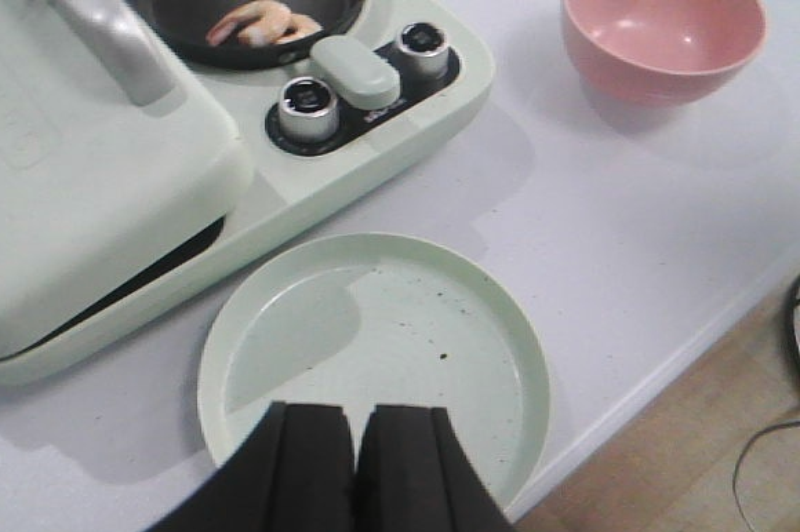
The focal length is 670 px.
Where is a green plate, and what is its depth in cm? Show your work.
Location: (373, 346)
Endpoints: (209, 336), (547, 384)
Size in the image = √((547 - 209)² + (384 - 336)²) = 341 px
Physical size ≈ 18.5 cm
Distance from the camera = focal length · physical size / size in the image = 670 · 18.5 / 341 = 36.3 cm
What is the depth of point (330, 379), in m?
0.37
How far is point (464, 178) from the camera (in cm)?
45.4
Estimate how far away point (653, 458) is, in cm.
115.0
